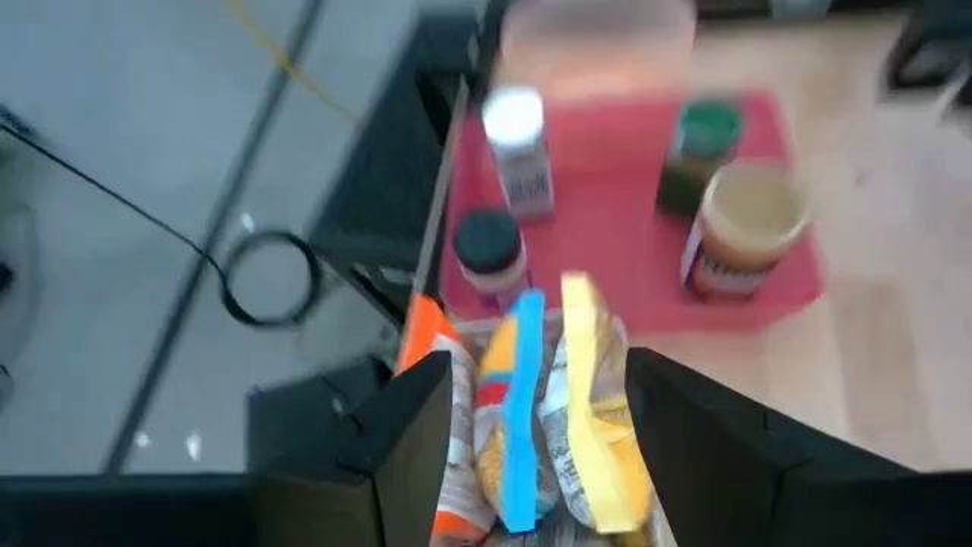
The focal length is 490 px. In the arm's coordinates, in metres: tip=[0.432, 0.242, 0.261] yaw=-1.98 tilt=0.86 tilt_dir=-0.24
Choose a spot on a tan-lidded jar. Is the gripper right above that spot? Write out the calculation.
Tan-lidded jar: at (743, 228)
Spot straight below the gripper: (571, 454)
Gap right in the image ≈ 0.108 m
Gap up in the image ≈ 0.124 m
Image right, in the arm's axes = (cos(yaw), sin(yaw)) = (cos(-1.98), sin(-1.98)) = (-0.398, -0.917)
Image up, in the arm's axes = (-sin(yaw), cos(yaw)) = (0.917, -0.398)
Move = gap right × image right + gap up × image up = 0.108 × (-0.398, -0.917) + 0.124 × (0.917, -0.398) = (0.071, -0.148) m
Target = tip + move = (0.432, 0.242) + (0.071, -0.148) = (0.503, 0.094) m
Length of the move = √(0.071² + (-0.148)²) = 0.164 m
Lined up (within 0.02 m)? 0.164 ≥ 0.02, so no
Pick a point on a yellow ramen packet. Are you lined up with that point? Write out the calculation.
Yellow ramen packet: at (596, 418)
Spot straight below the gripper: (571, 454)
Gap right in the image ≈ 0.013 m
Gap up in the image ≈ 0.015 m
Image right, in the arm's axes = (cos(yaw), sin(yaw)) = (cos(-1.98), sin(-1.98)) = (-0.398, -0.917)
Image up, in the arm's axes = (-sin(yaw), cos(yaw)) = (0.917, -0.398)
Move = gap right × image right + gap up × image up = 0.013 × (-0.398, -0.917) + 0.015 × (0.917, -0.398) = (0.009, -0.018) m
Target = tip + move = (0.432, 0.242) + (0.009, -0.018) = (0.441, 0.224) m
Length of the move = √(0.009² + (-0.018)²) = 0.02012 m
Lined up (within 0.02 m)? 0.02012 ≥ 0.02, so no
